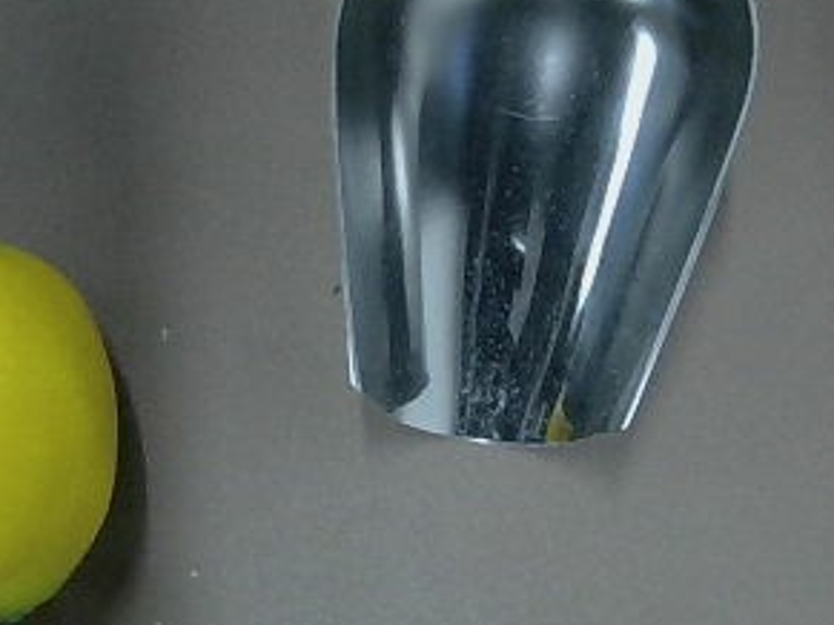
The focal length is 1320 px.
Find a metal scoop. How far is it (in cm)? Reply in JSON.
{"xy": [543, 156], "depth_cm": 31.5}
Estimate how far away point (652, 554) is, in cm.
35.1
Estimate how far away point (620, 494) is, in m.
0.349
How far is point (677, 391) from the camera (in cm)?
34.8
